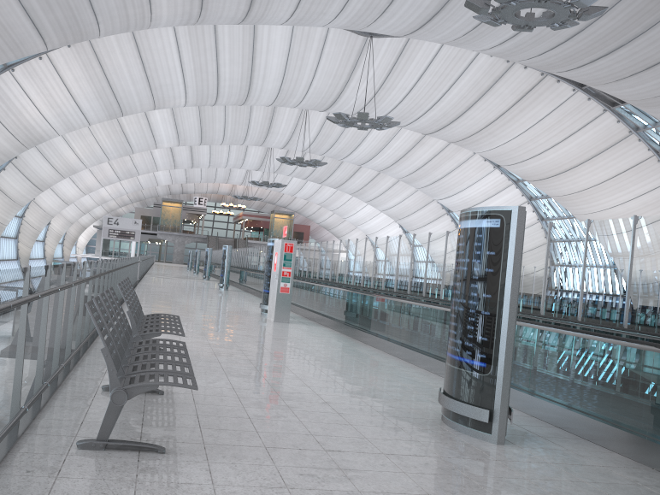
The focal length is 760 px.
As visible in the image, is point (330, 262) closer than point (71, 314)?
No

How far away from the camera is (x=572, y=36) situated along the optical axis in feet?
103

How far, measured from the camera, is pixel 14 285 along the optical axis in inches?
181

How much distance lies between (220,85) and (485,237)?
4089cm

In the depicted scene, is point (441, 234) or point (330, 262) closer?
point (441, 234)

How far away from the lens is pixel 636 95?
3588 centimetres

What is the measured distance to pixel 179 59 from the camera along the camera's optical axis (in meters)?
42.1

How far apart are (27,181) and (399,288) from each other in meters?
50.8

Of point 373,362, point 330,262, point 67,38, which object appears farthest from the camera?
point 67,38

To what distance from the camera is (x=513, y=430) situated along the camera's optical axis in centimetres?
669

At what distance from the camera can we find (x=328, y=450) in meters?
5.21

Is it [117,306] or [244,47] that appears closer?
[117,306]

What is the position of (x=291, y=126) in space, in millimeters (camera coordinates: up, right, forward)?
(10097, -3179, 63056)

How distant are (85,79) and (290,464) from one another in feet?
133

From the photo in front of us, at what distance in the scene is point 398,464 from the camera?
16.5 ft

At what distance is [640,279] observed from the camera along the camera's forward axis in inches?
346

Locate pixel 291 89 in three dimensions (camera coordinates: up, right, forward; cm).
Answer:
(973, -240, 4665)

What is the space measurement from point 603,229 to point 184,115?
53.9 meters

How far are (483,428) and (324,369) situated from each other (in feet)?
11.7

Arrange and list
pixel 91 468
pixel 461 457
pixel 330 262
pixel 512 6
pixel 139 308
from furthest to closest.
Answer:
1. pixel 330 262
2. pixel 512 6
3. pixel 139 308
4. pixel 461 457
5. pixel 91 468

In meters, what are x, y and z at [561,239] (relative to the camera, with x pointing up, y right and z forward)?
(0.10, 3.16, 10.56)

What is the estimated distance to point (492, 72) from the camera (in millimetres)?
44200

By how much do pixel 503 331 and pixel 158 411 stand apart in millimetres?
2784
